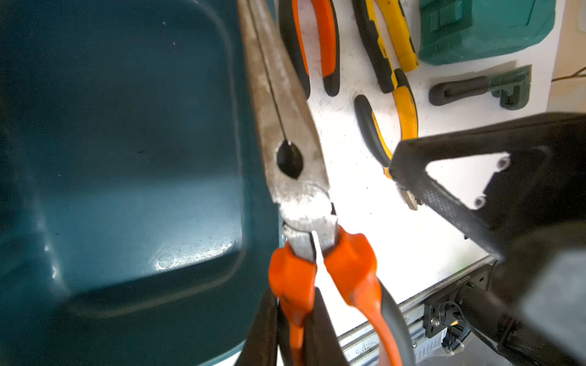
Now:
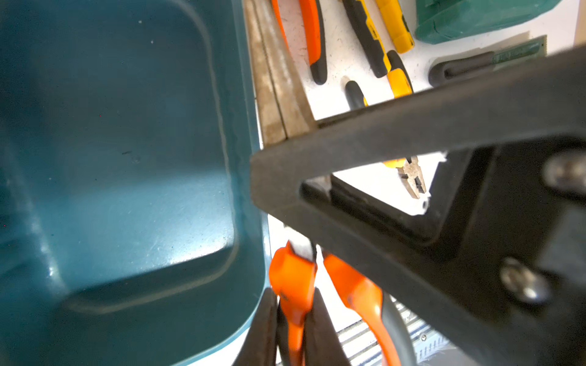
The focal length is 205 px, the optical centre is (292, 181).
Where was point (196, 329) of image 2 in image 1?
[204, 335]
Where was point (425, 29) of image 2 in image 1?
[429, 51]
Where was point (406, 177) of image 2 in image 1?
[404, 189]
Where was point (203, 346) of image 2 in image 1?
[214, 352]
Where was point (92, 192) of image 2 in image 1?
[102, 191]
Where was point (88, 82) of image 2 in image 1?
[107, 79]
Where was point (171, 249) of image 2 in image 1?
[179, 252]
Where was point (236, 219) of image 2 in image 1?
[245, 223]
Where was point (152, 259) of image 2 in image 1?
[158, 261]
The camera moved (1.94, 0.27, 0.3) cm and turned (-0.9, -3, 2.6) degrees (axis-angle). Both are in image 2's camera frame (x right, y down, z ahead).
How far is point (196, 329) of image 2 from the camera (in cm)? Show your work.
Same point in image 1: (204, 335)
Lens distortion: small, but non-square pixels can throw off triangulation
Estimated depth ≈ 14.8 cm
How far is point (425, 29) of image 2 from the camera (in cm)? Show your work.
Same point in image 1: (429, 51)
Lens distortion: small, but non-square pixels can throw off triangulation
Estimated depth ≈ 21.8 cm
